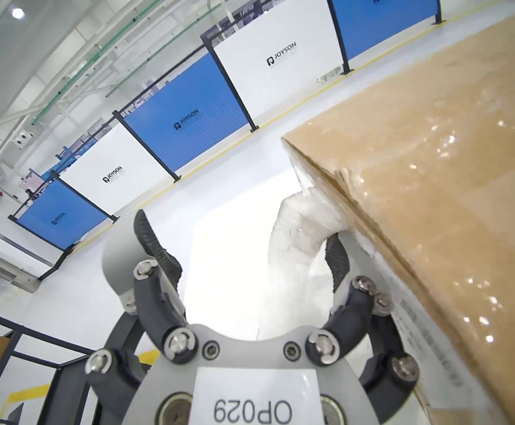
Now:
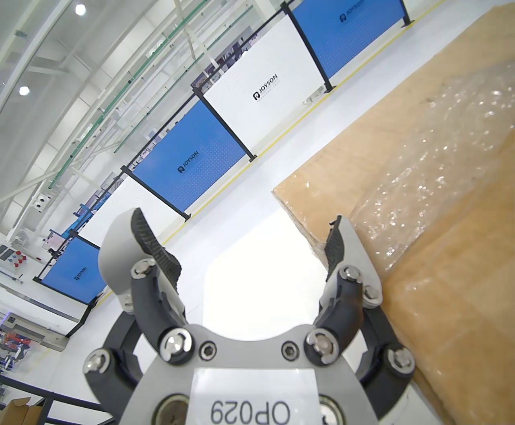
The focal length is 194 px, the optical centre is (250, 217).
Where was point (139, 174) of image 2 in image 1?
[130, 123]
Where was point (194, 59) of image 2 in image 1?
[209, 9]
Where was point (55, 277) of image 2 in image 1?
[31, 218]
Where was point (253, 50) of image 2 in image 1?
[275, 11]
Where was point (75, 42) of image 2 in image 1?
out of view
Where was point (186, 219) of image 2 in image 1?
[175, 180]
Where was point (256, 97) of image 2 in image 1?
[270, 63]
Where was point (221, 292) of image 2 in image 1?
[210, 243]
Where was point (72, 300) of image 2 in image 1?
[48, 244]
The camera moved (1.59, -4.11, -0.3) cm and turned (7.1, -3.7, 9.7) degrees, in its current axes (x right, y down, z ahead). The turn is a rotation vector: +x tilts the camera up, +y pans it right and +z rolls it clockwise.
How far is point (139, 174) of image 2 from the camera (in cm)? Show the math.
Match in image 1: (130, 123)
Lens distortion: small
Without the rotation = (130, 123) rotated by (-7.1, 3.7, -9.7) degrees = (140, 172)
Parallax in y = 172 - 174 = -2 px, too small to triangulate
Depth by eye: about 274.2 cm
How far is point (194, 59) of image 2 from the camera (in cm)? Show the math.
Match in image 1: (209, 9)
Lens distortion: too large to triangulate
Depth by eye: about 687.8 cm
